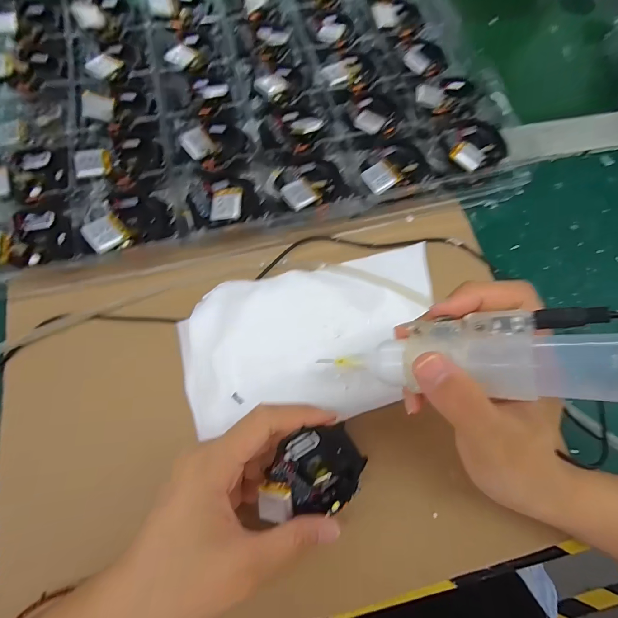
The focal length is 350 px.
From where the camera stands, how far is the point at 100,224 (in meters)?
0.250

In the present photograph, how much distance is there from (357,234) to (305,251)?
47mm

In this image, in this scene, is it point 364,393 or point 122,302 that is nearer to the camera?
point 364,393

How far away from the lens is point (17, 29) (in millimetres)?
329

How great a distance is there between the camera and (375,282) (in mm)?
275

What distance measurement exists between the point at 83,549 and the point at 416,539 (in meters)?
0.244

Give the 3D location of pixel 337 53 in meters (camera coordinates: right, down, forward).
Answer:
(0.027, -0.240, 0.324)

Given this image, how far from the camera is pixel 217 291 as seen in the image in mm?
259

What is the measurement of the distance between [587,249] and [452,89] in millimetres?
184

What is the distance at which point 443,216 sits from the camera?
29.5cm

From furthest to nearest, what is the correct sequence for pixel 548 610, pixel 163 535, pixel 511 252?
pixel 548 610
pixel 511 252
pixel 163 535

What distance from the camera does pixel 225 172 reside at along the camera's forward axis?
0.277 meters

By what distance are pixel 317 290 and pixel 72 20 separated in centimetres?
34.7

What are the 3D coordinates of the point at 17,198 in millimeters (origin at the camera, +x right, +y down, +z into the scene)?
(-219, -84, 270)

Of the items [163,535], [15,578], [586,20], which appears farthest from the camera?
[586,20]

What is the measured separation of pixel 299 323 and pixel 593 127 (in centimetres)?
34.6

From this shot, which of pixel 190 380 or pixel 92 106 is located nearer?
pixel 190 380

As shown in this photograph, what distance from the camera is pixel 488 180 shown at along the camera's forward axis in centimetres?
29.5

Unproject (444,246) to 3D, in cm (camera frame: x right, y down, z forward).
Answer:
(11.4, -5.3, 28.5)

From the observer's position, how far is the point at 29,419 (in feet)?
0.847

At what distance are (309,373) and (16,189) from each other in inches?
10.24

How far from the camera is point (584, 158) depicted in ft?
1.069

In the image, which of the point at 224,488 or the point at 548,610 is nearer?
the point at 224,488
